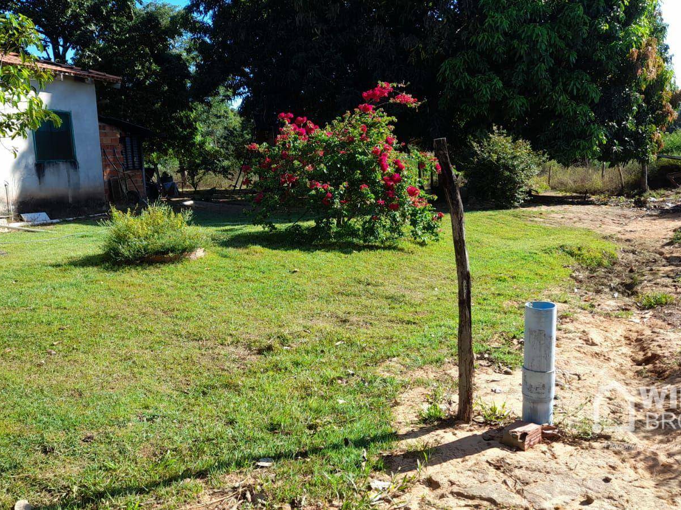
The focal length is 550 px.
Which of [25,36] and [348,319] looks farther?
[348,319]

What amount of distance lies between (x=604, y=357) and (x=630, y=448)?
5.80 feet

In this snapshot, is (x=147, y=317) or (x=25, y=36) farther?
(x=147, y=317)

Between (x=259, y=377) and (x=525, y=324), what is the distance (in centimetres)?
212

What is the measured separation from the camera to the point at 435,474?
3081mm

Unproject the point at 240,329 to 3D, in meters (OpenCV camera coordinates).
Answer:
(-0.99, 0.74, 5.50)

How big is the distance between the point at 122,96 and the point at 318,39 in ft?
29.8

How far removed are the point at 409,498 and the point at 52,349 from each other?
137 inches

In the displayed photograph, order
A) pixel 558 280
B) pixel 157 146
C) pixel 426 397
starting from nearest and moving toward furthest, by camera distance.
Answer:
pixel 426 397
pixel 558 280
pixel 157 146

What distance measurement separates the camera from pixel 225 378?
14.4 ft

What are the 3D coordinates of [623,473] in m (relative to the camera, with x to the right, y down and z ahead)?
(1.60, 1.24, 3.13)

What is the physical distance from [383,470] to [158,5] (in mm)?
23534

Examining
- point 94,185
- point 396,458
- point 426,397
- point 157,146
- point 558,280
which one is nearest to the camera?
point 396,458

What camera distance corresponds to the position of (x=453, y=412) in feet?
12.7

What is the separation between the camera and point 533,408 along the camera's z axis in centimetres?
352

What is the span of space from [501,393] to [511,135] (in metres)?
15.7

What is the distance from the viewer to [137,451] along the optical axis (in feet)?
10.8

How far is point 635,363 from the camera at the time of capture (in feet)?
16.2

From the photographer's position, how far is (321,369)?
465cm

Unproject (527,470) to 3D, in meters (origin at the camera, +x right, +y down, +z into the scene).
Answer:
(1.05, 1.21, 3.11)

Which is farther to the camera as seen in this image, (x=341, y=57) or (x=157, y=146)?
(x=157, y=146)

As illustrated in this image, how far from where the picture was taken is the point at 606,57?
16072 millimetres

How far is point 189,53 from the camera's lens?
23744 mm
